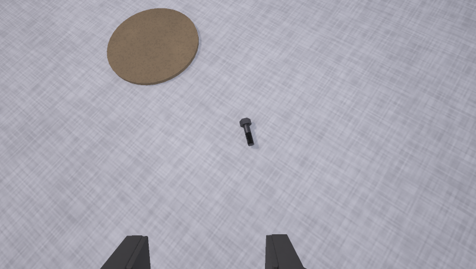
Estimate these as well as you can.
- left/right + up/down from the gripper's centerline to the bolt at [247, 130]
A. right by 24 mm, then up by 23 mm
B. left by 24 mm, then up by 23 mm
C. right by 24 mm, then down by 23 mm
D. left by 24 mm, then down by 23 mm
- A
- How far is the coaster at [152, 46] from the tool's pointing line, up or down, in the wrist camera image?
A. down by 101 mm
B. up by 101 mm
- B
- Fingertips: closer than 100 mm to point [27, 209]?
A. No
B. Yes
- A
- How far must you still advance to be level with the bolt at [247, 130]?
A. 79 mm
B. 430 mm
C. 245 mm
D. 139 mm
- D
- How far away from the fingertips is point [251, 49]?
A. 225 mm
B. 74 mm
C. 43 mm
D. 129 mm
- A
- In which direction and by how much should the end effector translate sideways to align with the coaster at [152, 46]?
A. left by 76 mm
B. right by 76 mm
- A
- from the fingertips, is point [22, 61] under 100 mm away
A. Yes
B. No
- B
